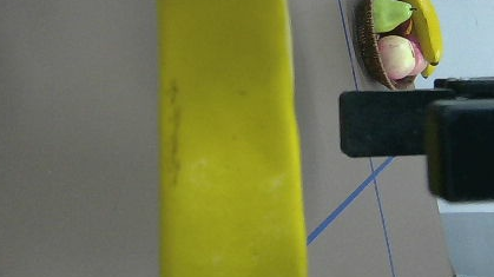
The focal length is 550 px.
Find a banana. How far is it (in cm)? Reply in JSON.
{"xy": [232, 219], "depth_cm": 12.3}
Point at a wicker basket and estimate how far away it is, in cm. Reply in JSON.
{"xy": [366, 39], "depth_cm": 102.8}
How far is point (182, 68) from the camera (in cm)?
12.9
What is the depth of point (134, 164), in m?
0.49
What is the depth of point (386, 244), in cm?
98.7
